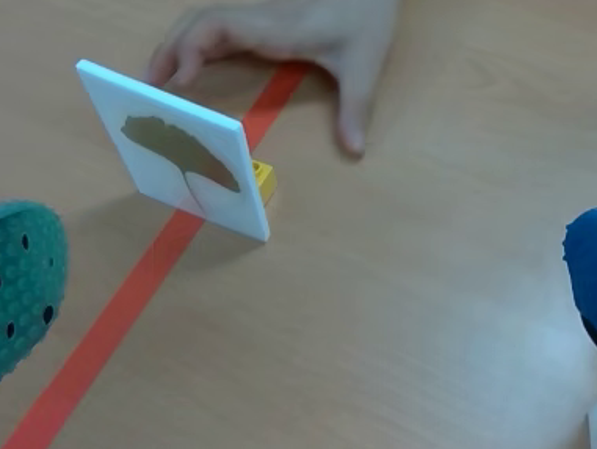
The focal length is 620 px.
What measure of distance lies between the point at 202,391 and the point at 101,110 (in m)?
0.152

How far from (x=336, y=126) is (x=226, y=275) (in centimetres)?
12.0

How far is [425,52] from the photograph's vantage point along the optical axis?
0.418m

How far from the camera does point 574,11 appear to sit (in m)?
0.419

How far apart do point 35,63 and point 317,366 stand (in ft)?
1.012

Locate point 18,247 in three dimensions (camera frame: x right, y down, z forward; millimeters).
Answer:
(-44, 4, 102)

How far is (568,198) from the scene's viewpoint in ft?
1.139

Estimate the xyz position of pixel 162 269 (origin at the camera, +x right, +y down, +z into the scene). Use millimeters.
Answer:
(-76, 25, 362)

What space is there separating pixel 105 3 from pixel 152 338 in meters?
0.280

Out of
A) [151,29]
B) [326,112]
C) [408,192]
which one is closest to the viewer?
[408,192]

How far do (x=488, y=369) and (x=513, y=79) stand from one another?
20.0 centimetres

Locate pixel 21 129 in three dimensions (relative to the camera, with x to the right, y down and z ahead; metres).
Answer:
(-0.184, -0.064, 0.432)

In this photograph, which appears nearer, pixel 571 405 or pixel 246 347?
pixel 571 405

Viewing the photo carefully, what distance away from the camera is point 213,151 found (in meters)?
0.304

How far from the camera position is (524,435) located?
0.945ft

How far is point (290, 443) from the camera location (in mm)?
304

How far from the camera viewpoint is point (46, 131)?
0.428m

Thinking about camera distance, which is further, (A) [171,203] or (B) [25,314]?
(A) [171,203]

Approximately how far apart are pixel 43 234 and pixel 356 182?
0.910ft

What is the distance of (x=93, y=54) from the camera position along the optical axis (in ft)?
1.507

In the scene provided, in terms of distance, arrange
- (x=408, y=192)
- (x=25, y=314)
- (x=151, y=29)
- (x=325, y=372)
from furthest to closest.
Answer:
1. (x=151, y=29)
2. (x=408, y=192)
3. (x=325, y=372)
4. (x=25, y=314)

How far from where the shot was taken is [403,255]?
1.131ft

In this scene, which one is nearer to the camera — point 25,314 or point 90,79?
point 25,314
